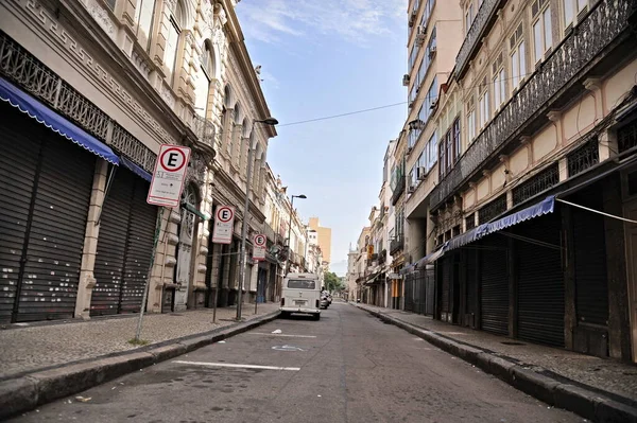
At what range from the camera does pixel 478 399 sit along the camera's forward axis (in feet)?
19.3

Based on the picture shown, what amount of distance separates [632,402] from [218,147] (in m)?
18.6

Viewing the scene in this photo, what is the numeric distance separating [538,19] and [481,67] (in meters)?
4.68

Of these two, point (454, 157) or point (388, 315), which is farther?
point (388, 315)

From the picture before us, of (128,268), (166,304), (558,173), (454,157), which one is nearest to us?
(558,173)

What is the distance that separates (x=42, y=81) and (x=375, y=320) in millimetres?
20302

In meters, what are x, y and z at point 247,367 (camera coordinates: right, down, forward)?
(-1.10, 2.44, 7.23)

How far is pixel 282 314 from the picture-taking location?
77.1 feet

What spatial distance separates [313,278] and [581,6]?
15890mm

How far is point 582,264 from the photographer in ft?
30.2

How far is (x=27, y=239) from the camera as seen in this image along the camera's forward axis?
334 inches

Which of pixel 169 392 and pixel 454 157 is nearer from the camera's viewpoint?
pixel 169 392

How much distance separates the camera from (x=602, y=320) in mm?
8461

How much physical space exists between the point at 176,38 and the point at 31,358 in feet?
42.4

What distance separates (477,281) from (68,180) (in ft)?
42.3

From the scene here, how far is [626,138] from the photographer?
760 centimetres

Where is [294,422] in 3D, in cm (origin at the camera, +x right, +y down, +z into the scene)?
(-23, 199, 436)

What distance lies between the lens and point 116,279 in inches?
482

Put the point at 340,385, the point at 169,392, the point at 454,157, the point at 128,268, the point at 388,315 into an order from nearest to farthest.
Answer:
the point at 169,392 < the point at 340,385 < the point at 128,268 < the point at 454,157 < the point at 388,315

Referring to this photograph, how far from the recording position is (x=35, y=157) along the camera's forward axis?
8.61m

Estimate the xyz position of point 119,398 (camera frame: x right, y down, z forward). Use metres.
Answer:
(-2.11, 1.98, 4.90)

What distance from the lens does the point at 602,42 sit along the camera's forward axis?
791 centimetres

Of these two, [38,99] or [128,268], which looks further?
[128,268]
